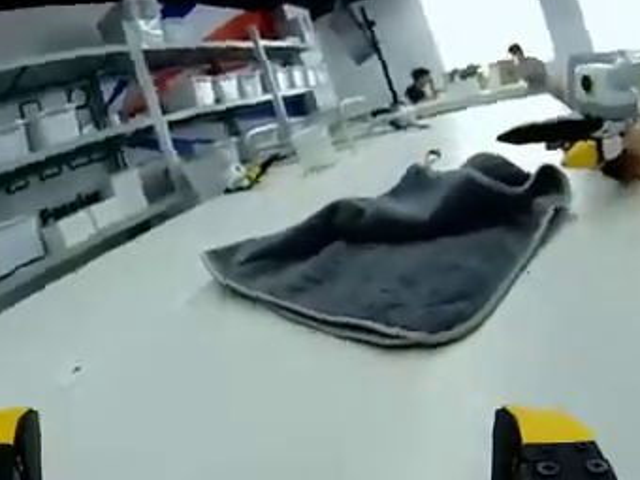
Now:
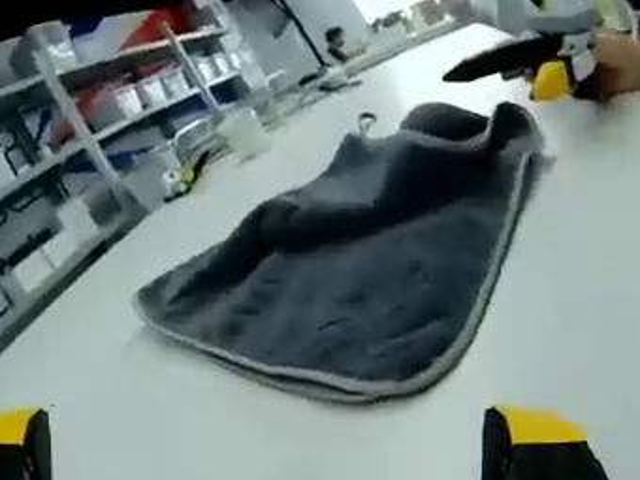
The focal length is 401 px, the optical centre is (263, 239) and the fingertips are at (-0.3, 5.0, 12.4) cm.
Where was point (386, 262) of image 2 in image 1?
[432, 260]
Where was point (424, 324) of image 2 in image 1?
[454, 302]
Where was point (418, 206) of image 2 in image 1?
[465, 226]
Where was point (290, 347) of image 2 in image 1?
[347, 306]
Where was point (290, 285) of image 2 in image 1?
[351, 266]
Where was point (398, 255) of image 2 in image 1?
[442, 257]
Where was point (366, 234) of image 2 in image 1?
[418, 240]
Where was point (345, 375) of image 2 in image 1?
[390, 325]
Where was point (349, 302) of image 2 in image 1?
[399, 281]
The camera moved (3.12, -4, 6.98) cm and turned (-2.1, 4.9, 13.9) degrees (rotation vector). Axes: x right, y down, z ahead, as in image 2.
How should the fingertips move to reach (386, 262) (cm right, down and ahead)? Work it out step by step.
In image 1: (432, 260)
Lens distortion: small
Corrected for the turn = (432, 260) rotated by (2.1, -4.9, -13.9) degrees = (392, 209)
Shift in y = 209 - 262 = -53 px
Pixels from centre = 209 - 239 = -30 px
Depth = (focal length * move down - pixels from centre * move ahead) / shift = (401 * (-4) - (-30) * 6.98) / (-53) = (-1604 - (-209.4)) / (-53) = -1394.6 / (-53) = 26.3 cm
Right of the camera ~ 8.3 cm
Down from the camera ~ 1.6 cm
From the fingertips = (right, down, depth) - fingertips = (8.3, 1.6, 26.3) - (-0.3, 5.0, 12.4) = (8.6, -3.4, 13.9) cm
Is that point where the fingertips would close? no
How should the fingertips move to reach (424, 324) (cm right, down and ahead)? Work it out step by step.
In image 1: (454, 302)
Lens distortion: significant, but it mostly cancels in the depth
Corrected for the turn = (454, 302) rotated by (2.1, -4.9, -13.9) degrees = (421, 243)
Shift in y = 243 - 324 = -81 px
Pixels from centre = 243 - 239 = 4 px
Depth = (focal length * move down - pixels from centre * move ahead) / shift = (401 * (-4) - 4 * 6.98) / (-81) = (-1604 - 27.92) / (-81) = -1631.92 / (-81) = 20.1 cm
Right of the camera ~ 8.7 cm
Down from the camera ~ 4.6 cm
From the fingertips = (right, down, depth) - fingertips = (8.7, 4.6, 20.1) - (-0.3, 5.0, 12.4) = (9.0, -0.4, 7.7) cm
Is that point where the fingertips would close? no
